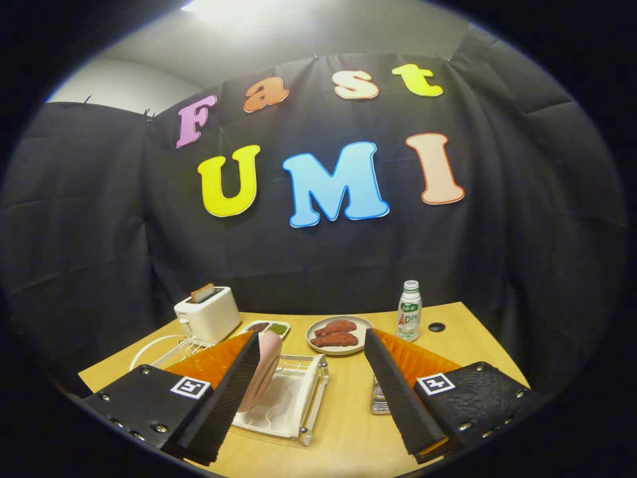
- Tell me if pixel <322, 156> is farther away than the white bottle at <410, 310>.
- yep
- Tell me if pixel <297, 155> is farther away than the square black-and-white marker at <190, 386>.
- yep
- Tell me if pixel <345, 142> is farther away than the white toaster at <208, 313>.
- yep
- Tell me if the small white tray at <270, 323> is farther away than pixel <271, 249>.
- nope
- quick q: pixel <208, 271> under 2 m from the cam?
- yep
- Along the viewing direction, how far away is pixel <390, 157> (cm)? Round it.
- Looks like 67 cm.
